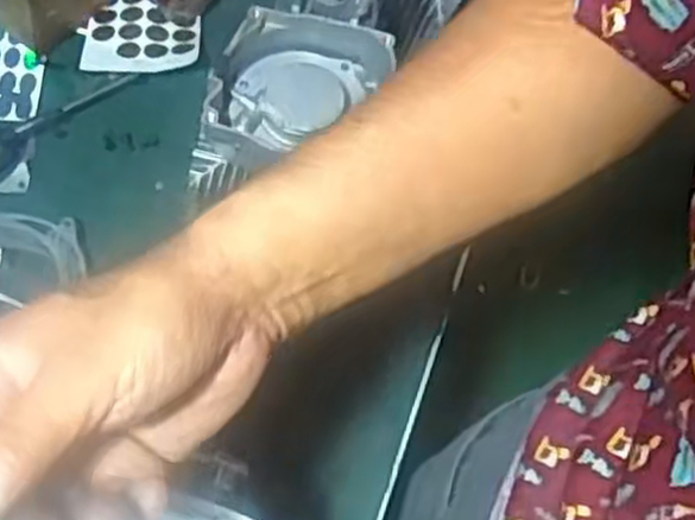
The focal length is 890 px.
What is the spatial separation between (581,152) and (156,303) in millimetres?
190

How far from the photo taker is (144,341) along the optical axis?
0.300m

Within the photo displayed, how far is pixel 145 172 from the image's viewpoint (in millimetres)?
753

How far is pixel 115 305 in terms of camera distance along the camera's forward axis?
30.0cm

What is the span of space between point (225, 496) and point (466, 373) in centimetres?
44.6

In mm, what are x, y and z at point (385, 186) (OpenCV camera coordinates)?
(13, -29, 347)

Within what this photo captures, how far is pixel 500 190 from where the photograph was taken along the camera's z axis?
37.5 cm

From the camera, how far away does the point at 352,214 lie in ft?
1.125

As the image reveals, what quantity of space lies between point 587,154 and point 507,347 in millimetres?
511

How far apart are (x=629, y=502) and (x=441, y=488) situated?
0.364 meters

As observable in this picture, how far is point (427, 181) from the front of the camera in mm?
355

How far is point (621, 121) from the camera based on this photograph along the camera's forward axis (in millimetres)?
384

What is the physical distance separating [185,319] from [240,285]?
2.7 centimetres

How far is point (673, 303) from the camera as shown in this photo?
16.88 inches

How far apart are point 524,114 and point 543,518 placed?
0.181 m

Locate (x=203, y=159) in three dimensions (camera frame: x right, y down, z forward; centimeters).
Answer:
(-10.0, -6.9, 60.5)

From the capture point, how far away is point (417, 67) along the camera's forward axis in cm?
36.7

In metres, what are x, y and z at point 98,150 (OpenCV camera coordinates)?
(-0.217, -0.095, 0.748)
